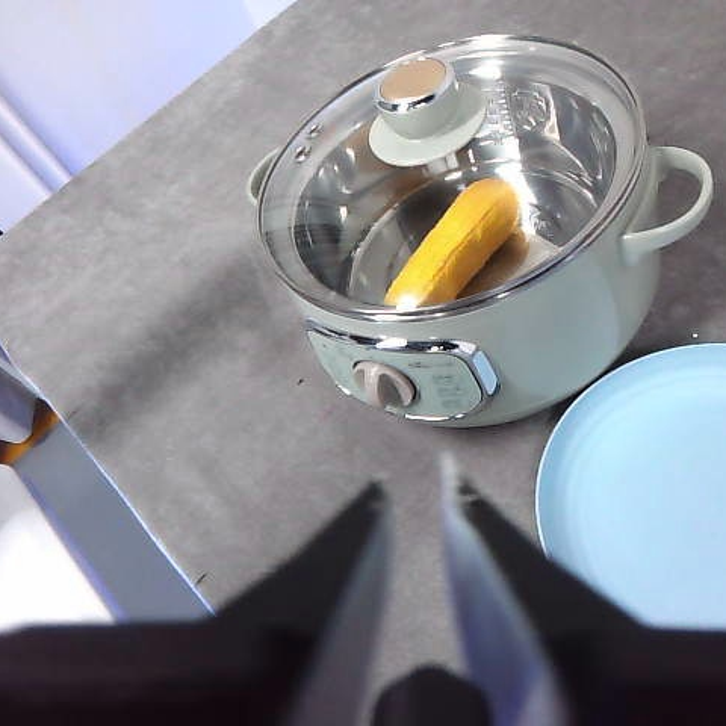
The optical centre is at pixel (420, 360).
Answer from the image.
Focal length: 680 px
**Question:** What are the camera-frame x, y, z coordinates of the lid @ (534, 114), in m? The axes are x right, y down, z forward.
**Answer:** (0.077, -0.167, 0.463)

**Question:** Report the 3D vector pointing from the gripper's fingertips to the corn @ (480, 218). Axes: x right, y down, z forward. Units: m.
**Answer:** (0.039, -0.119, 0.311)

